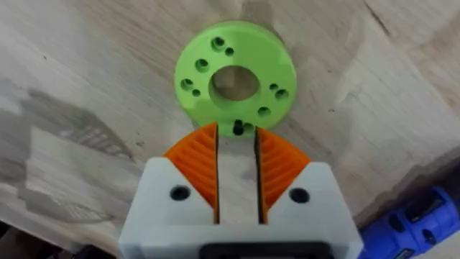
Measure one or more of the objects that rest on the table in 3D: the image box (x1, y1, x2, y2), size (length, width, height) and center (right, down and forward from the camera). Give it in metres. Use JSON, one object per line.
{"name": "green disc with holes", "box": [175, 21, 296, 137], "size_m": [0.083, 0.083, 0.027], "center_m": [0.004, -0.034, 0.191]}

